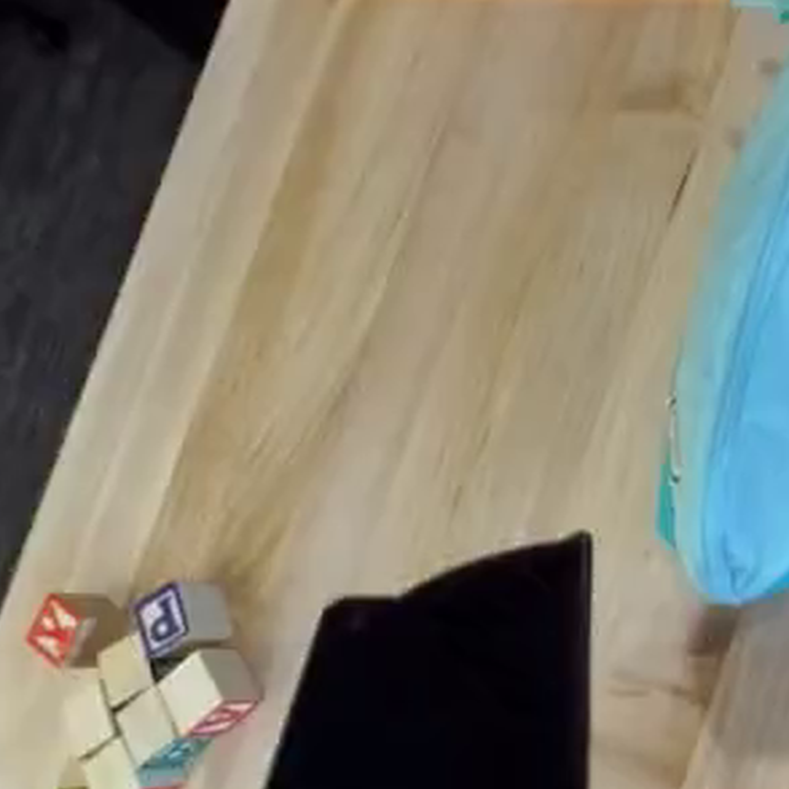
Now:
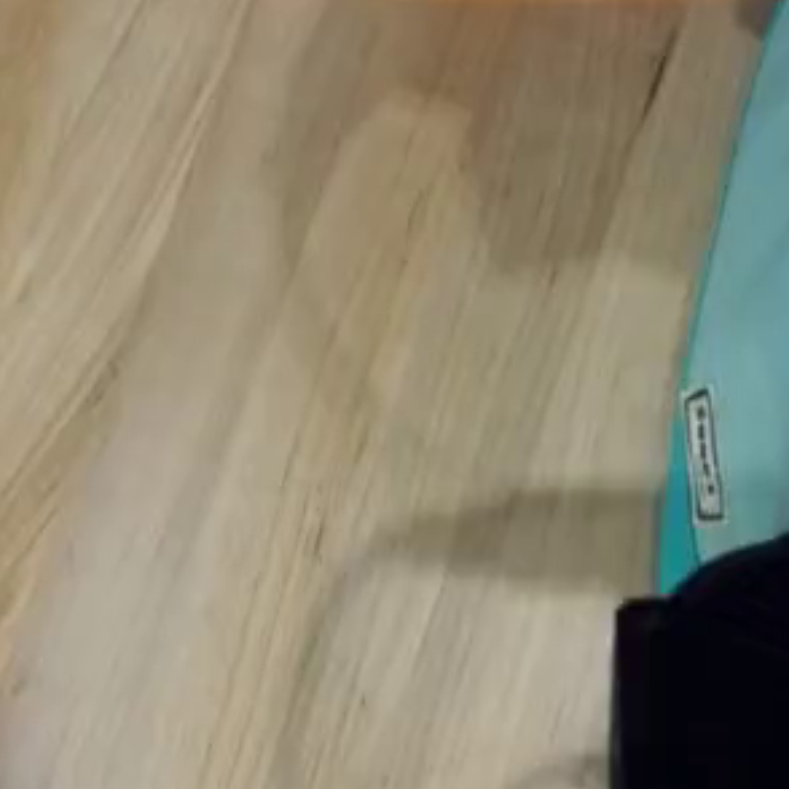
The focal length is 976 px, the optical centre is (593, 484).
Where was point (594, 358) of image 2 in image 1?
[628, 380]
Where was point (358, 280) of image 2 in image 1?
[487, 332]
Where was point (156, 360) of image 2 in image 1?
[369, 386]
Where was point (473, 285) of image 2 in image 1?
[556, 334]
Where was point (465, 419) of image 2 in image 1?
[547, 421]
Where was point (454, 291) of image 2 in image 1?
[544, 337]
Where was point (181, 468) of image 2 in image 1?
[380, 453]
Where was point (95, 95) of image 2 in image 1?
[342, 220]
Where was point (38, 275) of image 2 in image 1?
[307, 334]
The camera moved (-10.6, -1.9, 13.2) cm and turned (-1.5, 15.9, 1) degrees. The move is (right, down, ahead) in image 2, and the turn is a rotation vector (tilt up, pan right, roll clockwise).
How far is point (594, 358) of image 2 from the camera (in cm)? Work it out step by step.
Same point in image 1: (628, 380)
Lens distortion: small
Without the rotation = (628, 380) rotated by (1.5, -15.9, -1) degrees = (350, 352)
Disparity in x = 350 - 594 = -244 px
Pixels from centre = 350 - 593 = -243 px
Depth = (focal length * move right - pixels from centre * move ahead) / disparity = (976 * (-10.6) - (-243) * 13.2) / (-244) = (-10345.6 - (-3207.6)) / (-244) = -7138 / (-244) = 29.3 cm
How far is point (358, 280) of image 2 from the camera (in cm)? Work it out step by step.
Same point in image 1: (487, 332)
Lens distortion: small
Without the rotation = (487, 332) rotated by (1.5, -15.9, -1) degrees = (192, 298)
Disparity in x = 192 - 358 = -166 px
Pixels from centre = 192 - 593 = -401 px
Depth = (focal length * move right - pixels from centre * move ahead) / disparity = (976 * (-10.6) - (-401) * 13.2) / (-166) = (-10345.6 - (-5293.2)) / (-166) = -5052.4 / (-166) = 30.4 cm
